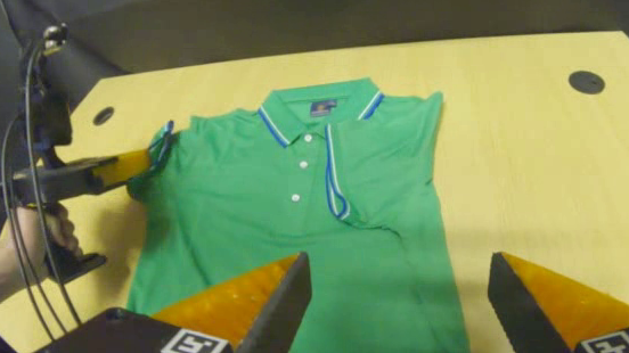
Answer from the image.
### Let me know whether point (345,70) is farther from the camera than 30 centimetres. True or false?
true

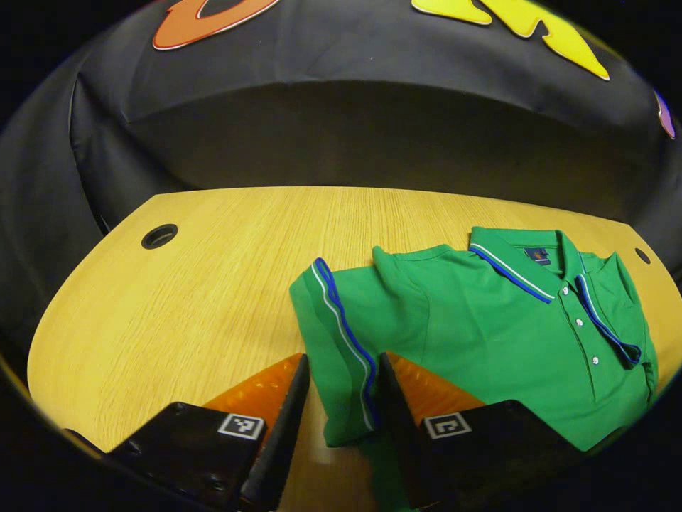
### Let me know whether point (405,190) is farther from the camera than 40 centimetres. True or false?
false

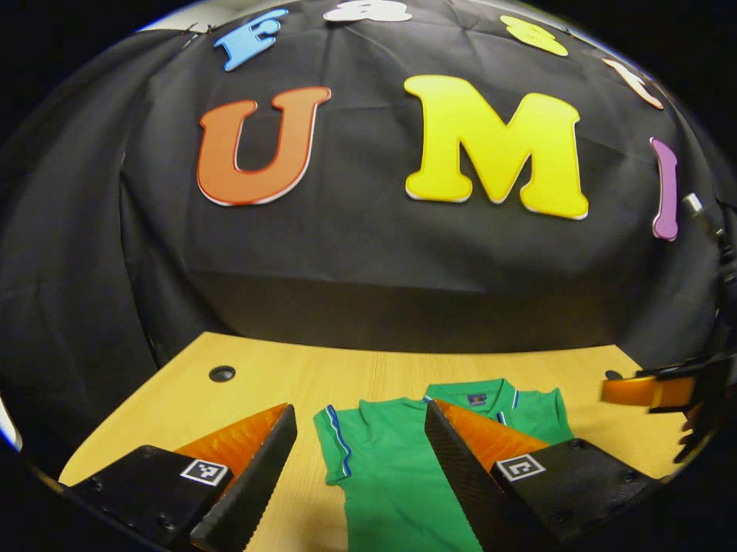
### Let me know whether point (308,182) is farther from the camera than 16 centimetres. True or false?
true

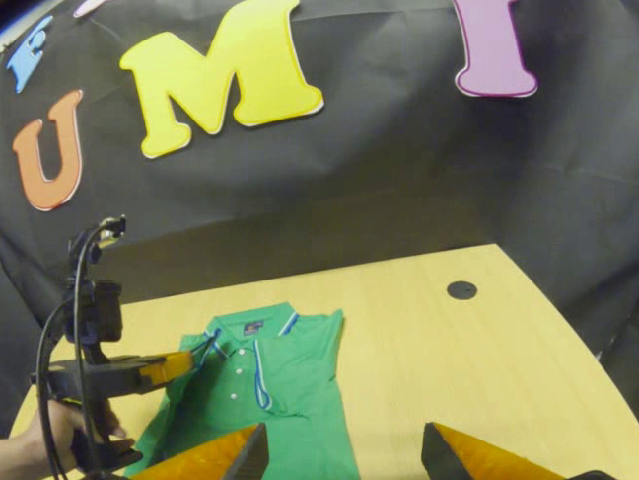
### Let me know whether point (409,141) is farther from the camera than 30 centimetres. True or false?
true

